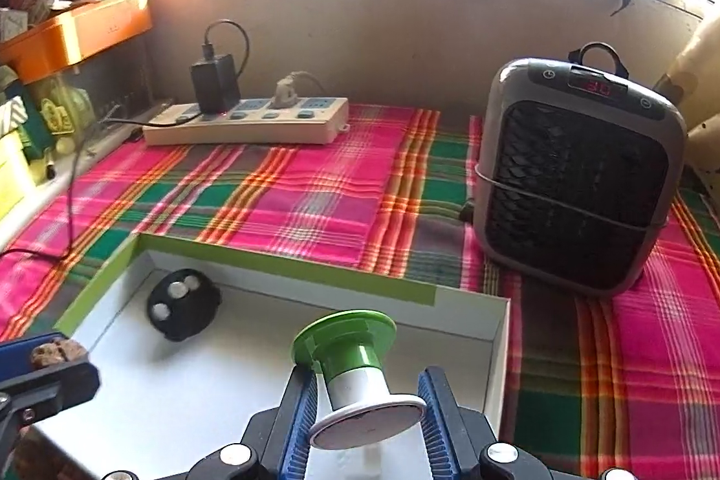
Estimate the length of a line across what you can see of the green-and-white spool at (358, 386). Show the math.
True span ≈ 3.8 cm
Edges: (340, 312), (372, 442)
Span in pixels = √((372 − 340)² + (442 − 312)²) = 134 px
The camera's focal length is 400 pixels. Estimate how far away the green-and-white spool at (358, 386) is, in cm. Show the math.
Depth = focal length × true span ÷ span in pixels = 400 × 3.8 ÷ 134 = 11.3 cm
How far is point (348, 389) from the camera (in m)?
0.103
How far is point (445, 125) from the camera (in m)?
0.415
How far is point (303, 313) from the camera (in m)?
0.228
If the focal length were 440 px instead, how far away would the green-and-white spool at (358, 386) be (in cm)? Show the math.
Depth = focal length × true span ÷ span in pixels = 440 × 3.8 ÷ 134 = 12.5 cm
